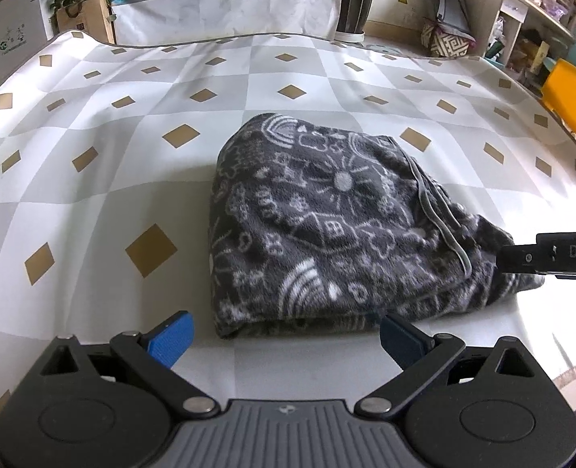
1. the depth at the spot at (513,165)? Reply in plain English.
Along the camera's viewing axis, the spot at (513,165) is 42.6 cm out.
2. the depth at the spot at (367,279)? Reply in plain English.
Along the camera's viewing axis, the spot at (367,279) is 20.8 cm out.
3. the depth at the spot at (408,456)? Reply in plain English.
Along the camera's viewing axis, the spot at (408,456) is 4.2 cm out.
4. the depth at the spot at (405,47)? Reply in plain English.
Along the camera's viewing axis, the spot at (405,47) is 159.1 cm out.
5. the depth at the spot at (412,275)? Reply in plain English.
Along the camera's viewing axis, the spot at (412,275) is 21.0 cm out.
